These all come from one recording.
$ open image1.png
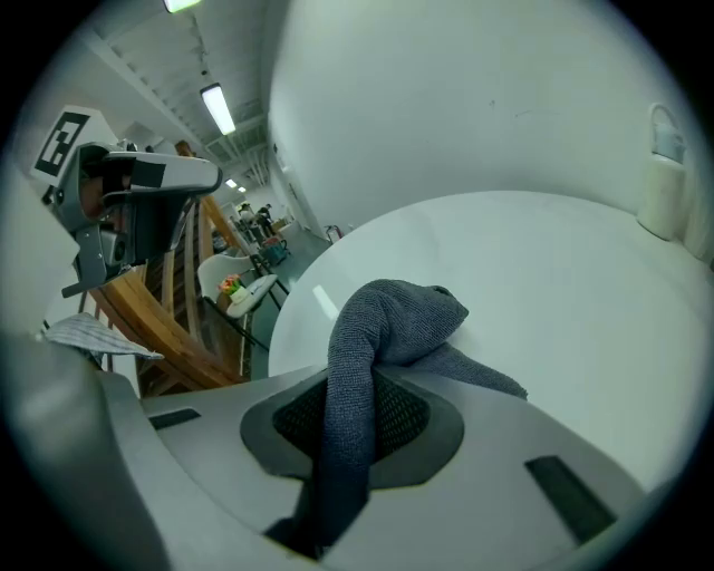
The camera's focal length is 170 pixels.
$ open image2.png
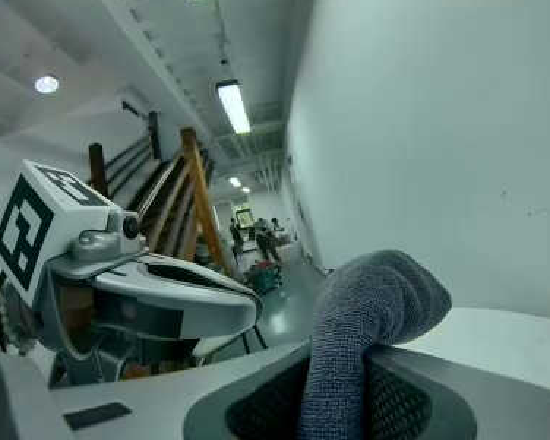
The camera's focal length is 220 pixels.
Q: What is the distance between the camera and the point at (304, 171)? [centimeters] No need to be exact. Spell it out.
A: two hundred fifty-one centimetres
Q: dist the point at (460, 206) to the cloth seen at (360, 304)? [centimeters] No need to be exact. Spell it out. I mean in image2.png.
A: fifty-two centimetres
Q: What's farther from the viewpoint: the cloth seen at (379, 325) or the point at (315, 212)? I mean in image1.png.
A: the point at (315, 212)
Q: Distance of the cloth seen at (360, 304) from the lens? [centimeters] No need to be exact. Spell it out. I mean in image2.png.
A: nine centimetres
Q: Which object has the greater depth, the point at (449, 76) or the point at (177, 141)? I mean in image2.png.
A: the point at (177, 141)
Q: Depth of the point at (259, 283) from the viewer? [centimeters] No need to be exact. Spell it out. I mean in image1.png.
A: one hundred sixteen centimetres
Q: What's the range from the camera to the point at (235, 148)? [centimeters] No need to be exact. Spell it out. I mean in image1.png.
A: two hundred twenty-five centimetres
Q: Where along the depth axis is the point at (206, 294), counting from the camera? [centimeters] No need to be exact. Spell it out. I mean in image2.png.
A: thirteen centimetres
